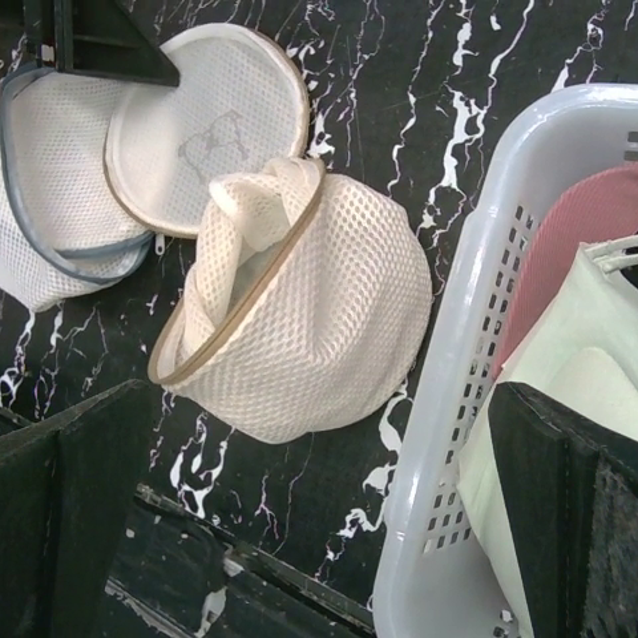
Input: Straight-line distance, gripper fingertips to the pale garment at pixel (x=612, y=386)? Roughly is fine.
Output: The pale garment at pixel (x=612, y=386) is 12 centimeters away.
